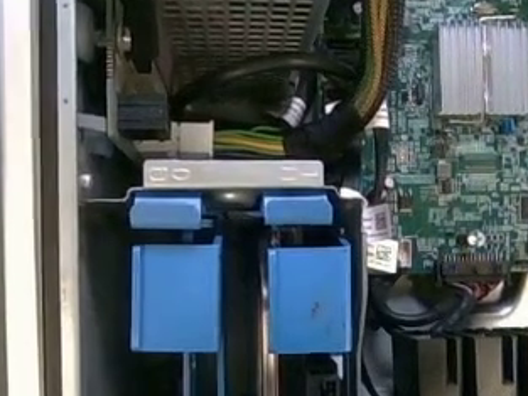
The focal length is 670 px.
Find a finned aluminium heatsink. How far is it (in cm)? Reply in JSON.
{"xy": [483, 56], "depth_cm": 30.2}
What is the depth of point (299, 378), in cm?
17.1
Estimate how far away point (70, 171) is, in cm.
14.8
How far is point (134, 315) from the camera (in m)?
0.161
